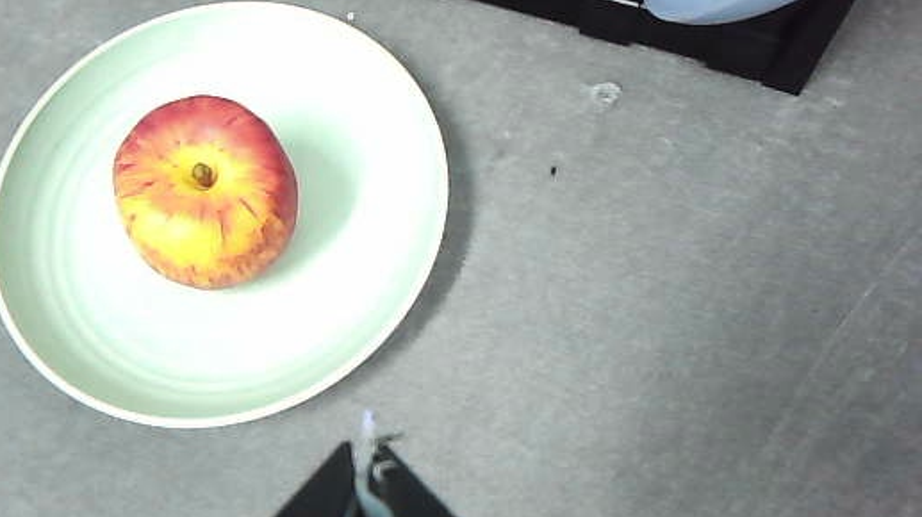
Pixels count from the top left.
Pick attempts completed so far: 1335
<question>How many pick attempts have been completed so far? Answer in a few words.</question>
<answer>1335 pick attempts</answer>
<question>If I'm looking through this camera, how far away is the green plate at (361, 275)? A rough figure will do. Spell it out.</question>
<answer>Three hundred forty-seven millimetres</answer>
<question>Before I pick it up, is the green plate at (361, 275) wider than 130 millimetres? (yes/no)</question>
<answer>Yes</answer>
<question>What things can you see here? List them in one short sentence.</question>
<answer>I can see an apple on a pale green plate, dark gripper tips at the bottom edge, and a black object with something pale blue at the top.</answer>
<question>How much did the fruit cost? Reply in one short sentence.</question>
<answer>I can't tell what the fruit cost from a photo.</answer>
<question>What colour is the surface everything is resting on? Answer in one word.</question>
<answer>Grey</answer>
